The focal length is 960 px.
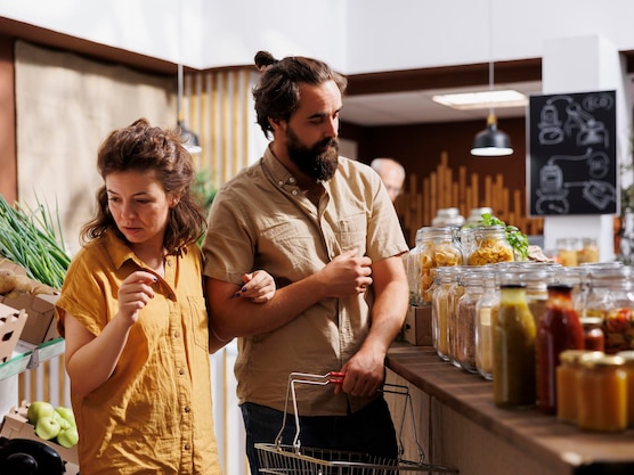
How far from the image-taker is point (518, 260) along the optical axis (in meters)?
2.54

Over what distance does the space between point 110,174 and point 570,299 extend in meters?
1.04

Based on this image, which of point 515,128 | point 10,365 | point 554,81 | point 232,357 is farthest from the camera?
point 515,128

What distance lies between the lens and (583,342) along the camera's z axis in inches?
59.5

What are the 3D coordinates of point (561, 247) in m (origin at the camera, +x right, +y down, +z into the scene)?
(1.49, 0.06, 5.83)

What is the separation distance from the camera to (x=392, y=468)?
6.08 feet

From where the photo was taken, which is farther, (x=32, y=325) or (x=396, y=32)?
(x=396, y=32)

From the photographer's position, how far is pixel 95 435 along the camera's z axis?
6.65 ft

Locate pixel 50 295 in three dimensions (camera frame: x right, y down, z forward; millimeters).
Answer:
(-723, 158, 2597)

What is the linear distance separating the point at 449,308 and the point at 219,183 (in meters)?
6.06

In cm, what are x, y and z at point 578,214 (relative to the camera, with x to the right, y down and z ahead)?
(197, -17, 719)

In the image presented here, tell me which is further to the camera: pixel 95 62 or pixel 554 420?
pixel 95 62

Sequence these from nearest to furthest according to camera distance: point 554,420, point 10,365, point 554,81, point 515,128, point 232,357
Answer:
point 554,420 → point 10,365 → point 232,357 → point 554,81 → point 515,128

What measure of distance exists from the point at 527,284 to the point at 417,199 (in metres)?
9.86

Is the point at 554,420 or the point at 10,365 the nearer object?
the point at 554,420

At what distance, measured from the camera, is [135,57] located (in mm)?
7220

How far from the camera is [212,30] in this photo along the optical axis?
7712mm

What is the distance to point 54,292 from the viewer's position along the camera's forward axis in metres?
2.65

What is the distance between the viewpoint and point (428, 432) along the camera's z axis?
2550mm

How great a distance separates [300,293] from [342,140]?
8825 millimetres

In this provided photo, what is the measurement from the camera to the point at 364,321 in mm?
2474

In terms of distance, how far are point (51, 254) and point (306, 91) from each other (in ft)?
3.59

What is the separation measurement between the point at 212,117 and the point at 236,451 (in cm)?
443
